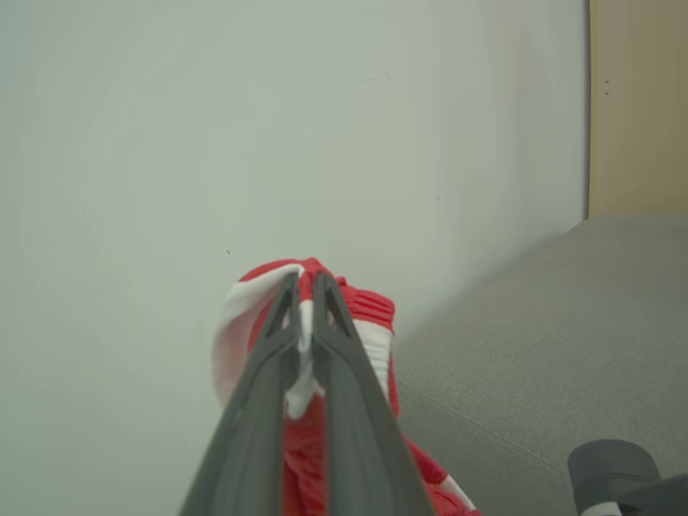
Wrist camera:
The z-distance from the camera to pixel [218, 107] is 0.55 metres.
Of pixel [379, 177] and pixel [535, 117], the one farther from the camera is pixel [535, 117].
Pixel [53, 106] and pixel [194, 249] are 0.27 metres apart.
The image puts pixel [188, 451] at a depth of 0.58 metres.
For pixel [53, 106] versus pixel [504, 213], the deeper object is pixel [504, 213].
